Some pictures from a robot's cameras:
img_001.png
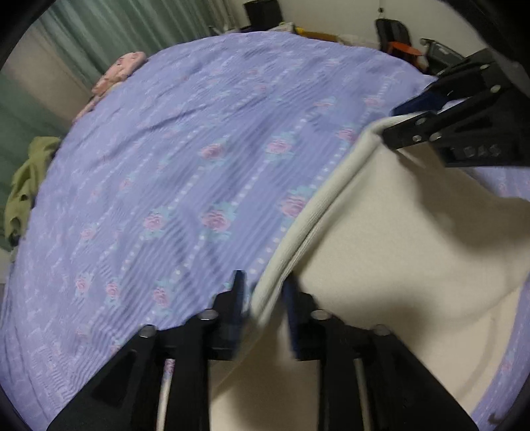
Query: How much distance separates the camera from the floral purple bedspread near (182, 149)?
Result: 8.0 inches.
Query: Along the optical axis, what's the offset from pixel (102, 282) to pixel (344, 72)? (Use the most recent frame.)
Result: 1.9 inches.
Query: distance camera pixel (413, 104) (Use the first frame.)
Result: 3.9 inches.
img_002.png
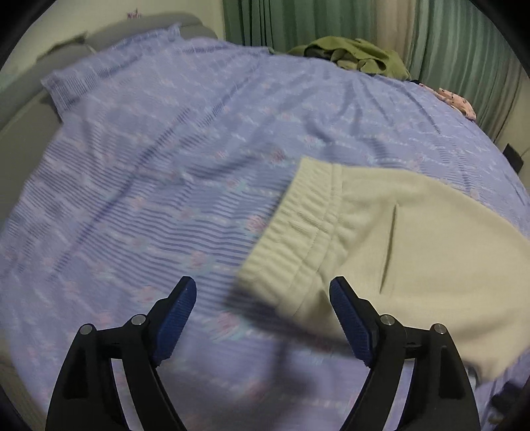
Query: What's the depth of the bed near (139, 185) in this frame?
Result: 10.0 inches.
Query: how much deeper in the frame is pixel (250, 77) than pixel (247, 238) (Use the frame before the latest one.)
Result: 3.8 inches.
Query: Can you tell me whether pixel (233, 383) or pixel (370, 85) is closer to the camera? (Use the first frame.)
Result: Pixel (233, 383).
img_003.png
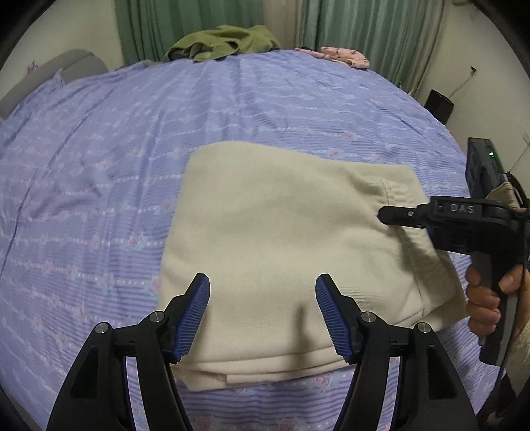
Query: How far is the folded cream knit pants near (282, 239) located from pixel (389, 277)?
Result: 4.4 inches.
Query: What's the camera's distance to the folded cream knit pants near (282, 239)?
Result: 7.0 inches.
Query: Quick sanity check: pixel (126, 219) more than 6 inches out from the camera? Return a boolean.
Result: True
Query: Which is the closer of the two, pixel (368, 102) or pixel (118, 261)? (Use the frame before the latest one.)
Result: Pixel (118, 261).
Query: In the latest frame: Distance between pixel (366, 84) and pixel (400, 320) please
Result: 33.1 inches.
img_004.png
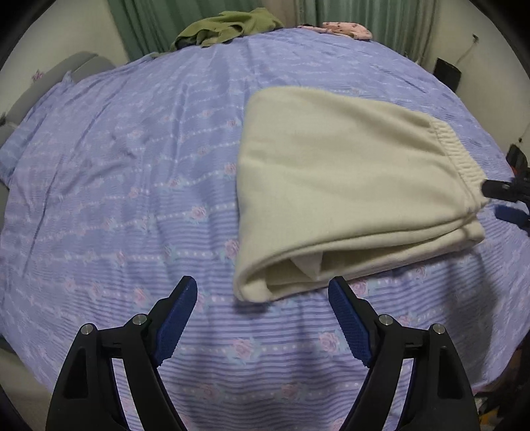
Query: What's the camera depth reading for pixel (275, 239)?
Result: 6.3 inches.
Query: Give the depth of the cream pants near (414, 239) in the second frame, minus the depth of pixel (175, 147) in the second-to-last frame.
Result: -5.0 inches.
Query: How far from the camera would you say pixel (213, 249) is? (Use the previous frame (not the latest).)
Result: 6.6 inches.
